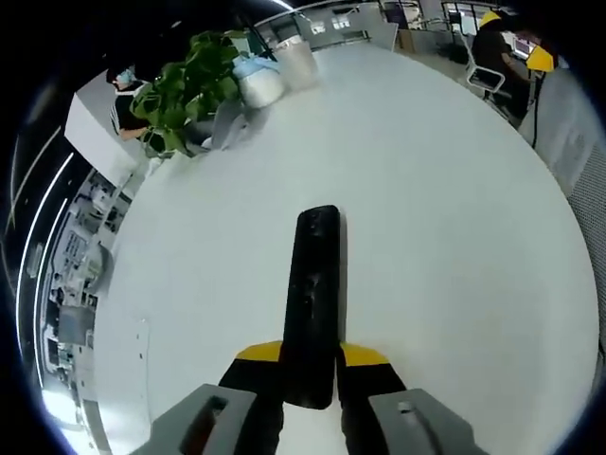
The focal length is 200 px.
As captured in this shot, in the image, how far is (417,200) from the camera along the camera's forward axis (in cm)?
14.9

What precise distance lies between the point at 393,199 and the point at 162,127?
495mm

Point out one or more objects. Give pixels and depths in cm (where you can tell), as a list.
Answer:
- long black remote control (312, 303): 11.9 cm
- white table (454, 246): 12.3 cm
- plant (189, 90)

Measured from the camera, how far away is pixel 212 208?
0.237 m

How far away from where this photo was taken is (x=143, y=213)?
0.348 meters

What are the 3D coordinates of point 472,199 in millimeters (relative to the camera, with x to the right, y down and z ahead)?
(140, -33, 130)

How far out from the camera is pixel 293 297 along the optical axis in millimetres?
125

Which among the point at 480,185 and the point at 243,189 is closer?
the point at 480,185

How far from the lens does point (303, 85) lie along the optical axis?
42.1 centimetres

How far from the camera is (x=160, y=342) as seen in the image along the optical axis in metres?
0.182

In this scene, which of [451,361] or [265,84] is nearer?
[451,361]

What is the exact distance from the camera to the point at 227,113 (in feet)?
1.123

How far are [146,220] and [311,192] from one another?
1.256 feet

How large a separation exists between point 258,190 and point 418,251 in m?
0.175

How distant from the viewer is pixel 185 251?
8.84 inches

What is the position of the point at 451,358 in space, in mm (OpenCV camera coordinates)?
(95, 83, 93)

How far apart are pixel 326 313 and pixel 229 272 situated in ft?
0.373

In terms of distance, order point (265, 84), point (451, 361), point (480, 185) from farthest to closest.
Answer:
point (265, 84) > point (480, 185) > point (451, 361)
